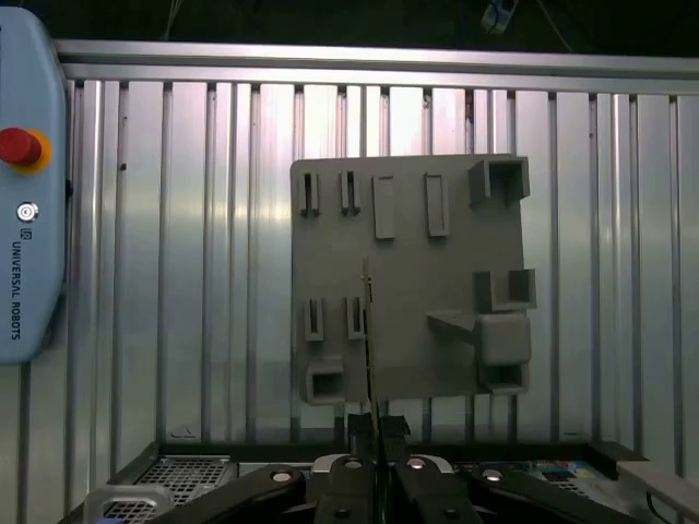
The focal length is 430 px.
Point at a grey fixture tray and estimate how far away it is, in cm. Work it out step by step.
Pixel: (433, 221)
Edge pixels: (293, 282), (533, 274)
Apparent size = √((533 - 293)² + (282 - 274)²) = 240 px
Real size ≈ 20.4 cm
Depth = focal length · real size / apparent size = 430 · 20.4 / 240 = 36.5 cm
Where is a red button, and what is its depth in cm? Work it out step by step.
Pixel: (20, 147)
Edge pixels: (20, 129), (20, 165)
Apparent size = 165 - 129 = 36 px
Real size ≈ 2.8 cm
Depth = focal length · real size / apparent size = 430 · 2.8 / 36 = 33.4 cm
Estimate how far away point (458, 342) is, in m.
0.387
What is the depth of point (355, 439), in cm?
14.0
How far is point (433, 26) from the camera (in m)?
1.244
